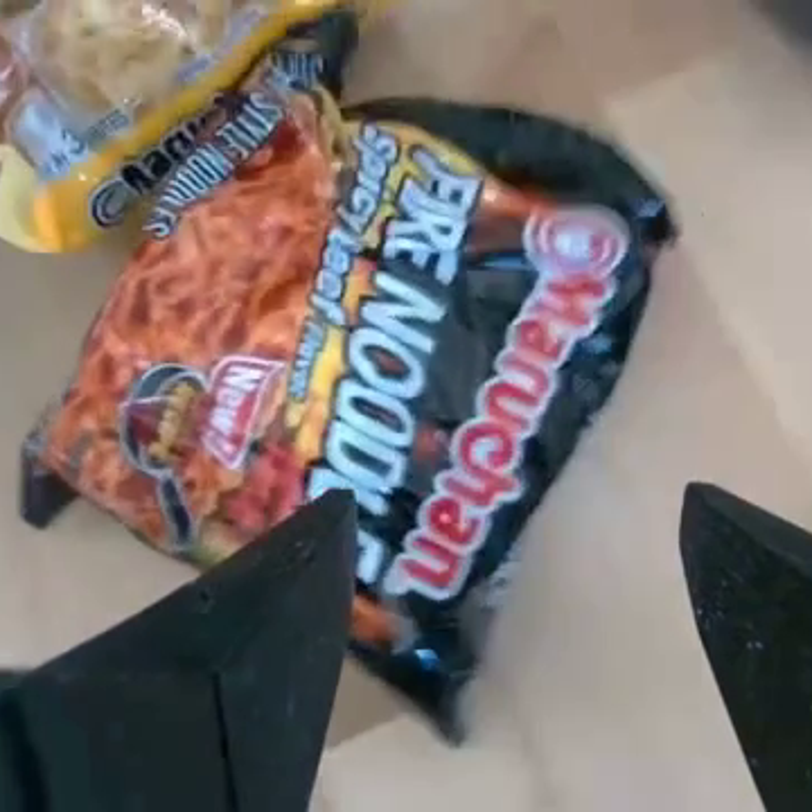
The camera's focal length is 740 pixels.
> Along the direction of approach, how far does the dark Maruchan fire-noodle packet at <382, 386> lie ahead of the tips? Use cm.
5.5 cm
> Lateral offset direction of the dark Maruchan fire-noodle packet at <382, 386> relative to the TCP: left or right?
Left
